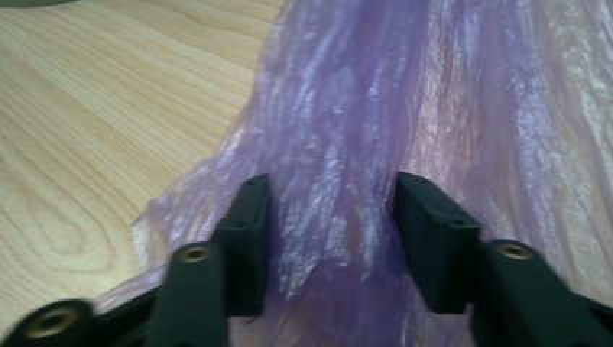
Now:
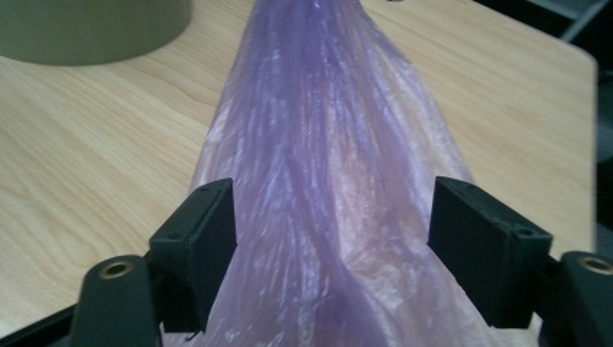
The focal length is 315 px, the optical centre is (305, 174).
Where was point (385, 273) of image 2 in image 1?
hidden
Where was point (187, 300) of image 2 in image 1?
on the gripper
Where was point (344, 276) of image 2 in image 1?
hidden
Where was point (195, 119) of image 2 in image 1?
[205, 49]
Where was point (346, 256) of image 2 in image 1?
hidden
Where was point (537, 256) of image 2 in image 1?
on the gripper
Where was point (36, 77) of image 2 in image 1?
[15, 22]
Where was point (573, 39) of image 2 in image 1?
out of view
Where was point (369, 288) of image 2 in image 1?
hidden
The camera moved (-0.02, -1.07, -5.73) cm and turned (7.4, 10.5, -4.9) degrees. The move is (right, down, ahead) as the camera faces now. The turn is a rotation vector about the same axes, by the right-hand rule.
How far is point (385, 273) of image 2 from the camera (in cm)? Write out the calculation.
Match in image 1: hidden, so can't triangulate
Estimated depth ≈ 16.8 cm
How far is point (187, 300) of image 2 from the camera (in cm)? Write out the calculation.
Match in image 1: it moves with the camera, so can't triangulate
Estimated depth ≈ 6.7 cm
